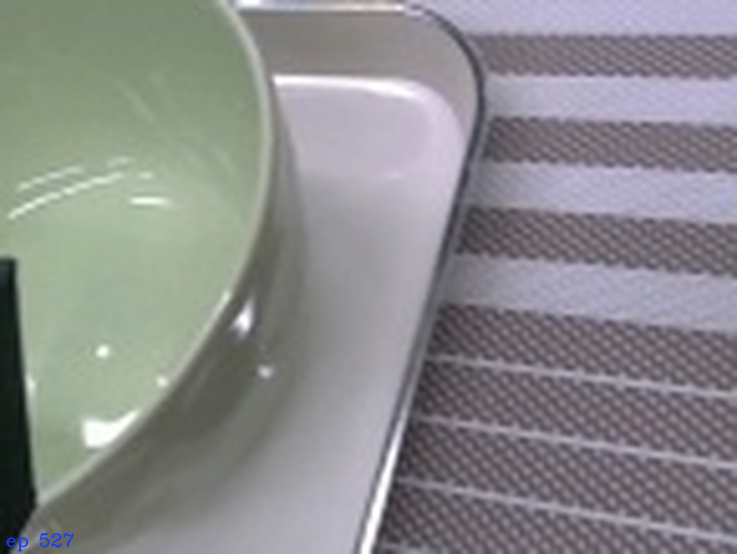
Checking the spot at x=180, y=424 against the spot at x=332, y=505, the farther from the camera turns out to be the spot at x=332, y=505.
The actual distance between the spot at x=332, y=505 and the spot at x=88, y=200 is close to 10.2 cm.
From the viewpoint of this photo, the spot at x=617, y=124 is 23.4 cm away.
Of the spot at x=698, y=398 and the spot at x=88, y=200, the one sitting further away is the spot at x=88, y=200.
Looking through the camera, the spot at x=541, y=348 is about 21.6 cm away.
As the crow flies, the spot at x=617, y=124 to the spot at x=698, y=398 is 6.3 cm.
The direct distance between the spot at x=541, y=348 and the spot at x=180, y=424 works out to 7.6 cm.
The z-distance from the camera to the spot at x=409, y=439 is 21.6 cm.
